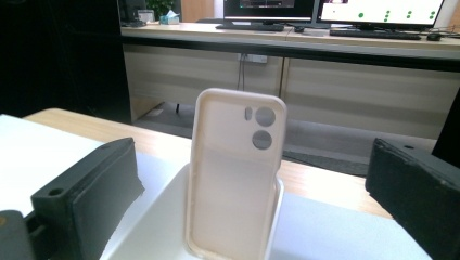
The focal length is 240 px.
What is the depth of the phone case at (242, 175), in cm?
22.9
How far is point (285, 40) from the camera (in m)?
1.24
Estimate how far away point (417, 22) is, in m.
1.26
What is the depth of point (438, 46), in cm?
104.0
